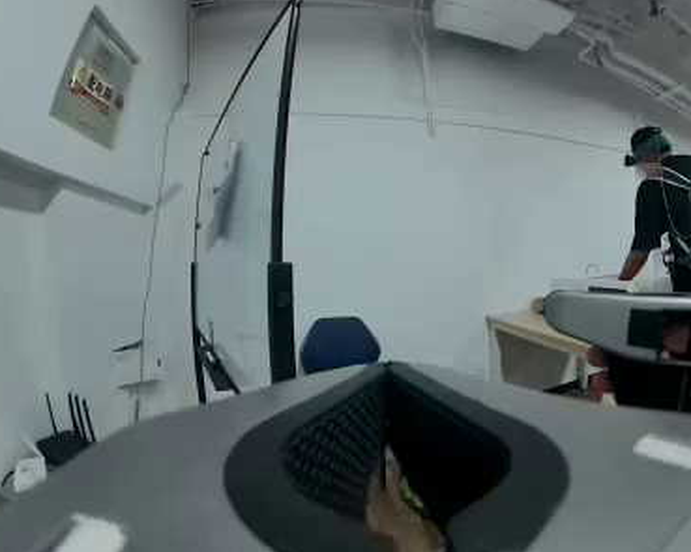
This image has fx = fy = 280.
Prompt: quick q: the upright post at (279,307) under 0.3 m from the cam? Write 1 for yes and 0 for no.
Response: 0

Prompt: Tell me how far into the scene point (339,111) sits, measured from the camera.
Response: ~1.78 m.

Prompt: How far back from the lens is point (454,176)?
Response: ~1.85 m.

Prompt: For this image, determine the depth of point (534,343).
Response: ~1.89 m.

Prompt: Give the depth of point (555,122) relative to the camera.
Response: ~1.87 m.

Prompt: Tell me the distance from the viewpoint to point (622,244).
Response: ~1.97 m.

